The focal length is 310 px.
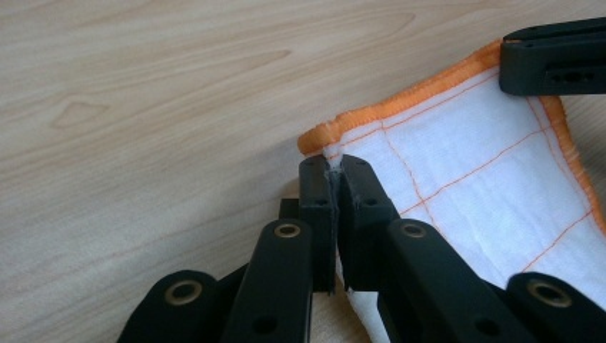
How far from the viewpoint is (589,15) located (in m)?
0.26

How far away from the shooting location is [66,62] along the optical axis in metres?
0.14

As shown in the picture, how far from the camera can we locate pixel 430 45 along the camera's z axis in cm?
19.6

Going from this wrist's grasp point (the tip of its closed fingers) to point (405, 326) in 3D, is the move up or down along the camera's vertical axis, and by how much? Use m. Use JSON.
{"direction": "down", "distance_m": 0.025}

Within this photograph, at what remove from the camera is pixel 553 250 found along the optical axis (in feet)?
0.41

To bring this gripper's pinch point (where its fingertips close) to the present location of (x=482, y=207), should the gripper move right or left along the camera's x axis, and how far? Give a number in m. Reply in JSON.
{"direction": "right", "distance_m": 0.064}

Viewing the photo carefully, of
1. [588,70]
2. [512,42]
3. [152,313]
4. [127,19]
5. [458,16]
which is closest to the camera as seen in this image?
[152,313]

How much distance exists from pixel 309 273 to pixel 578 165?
0.16 meters

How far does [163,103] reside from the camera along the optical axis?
5.43 inches

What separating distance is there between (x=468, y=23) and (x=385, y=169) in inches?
6.56

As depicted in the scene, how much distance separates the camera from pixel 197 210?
0.12 metres

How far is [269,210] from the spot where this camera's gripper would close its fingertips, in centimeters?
2.8

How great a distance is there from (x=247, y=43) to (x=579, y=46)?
0.14 metres

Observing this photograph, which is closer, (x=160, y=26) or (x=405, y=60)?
(x=160, y=26)

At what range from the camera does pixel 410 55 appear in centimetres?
18.7

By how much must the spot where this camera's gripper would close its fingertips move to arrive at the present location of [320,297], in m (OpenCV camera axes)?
(-0.003, 0.039, 0.000)

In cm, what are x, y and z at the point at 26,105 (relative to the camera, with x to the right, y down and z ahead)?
(-11.2, -2.7, 12.5)

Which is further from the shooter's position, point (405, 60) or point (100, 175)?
point (405, 60)

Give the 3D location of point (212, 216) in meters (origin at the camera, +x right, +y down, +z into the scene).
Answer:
(-0.035, 0.017, 0.121)

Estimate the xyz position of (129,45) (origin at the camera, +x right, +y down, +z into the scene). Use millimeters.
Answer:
(-83, -61, 148)

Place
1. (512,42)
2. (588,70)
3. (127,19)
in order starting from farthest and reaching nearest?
(127,19)
(512,42)
(588,70)

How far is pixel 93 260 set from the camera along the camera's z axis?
0.347ft

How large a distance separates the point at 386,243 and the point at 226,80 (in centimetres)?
11.5

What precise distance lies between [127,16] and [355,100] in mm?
123

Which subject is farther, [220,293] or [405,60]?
[405,60]

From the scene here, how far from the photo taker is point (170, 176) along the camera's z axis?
0.407ft
